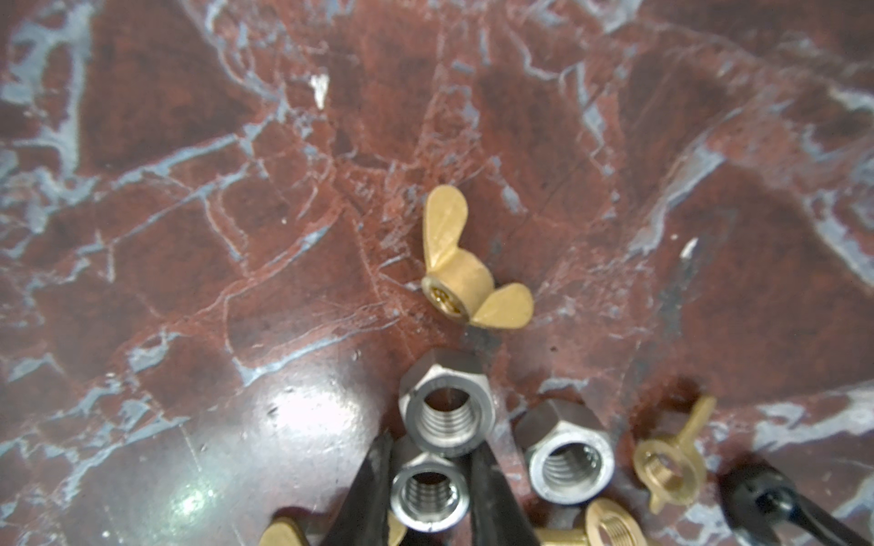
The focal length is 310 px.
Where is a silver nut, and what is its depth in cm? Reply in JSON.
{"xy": [562, 438], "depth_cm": 8.3}
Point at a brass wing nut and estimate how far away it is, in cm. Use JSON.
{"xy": [459, 290], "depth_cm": 6.8}
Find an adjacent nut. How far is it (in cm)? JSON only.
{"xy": [429, 499], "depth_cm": 9.1}
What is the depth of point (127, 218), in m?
0.078
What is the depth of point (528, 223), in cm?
8.1
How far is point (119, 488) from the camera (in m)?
0.099
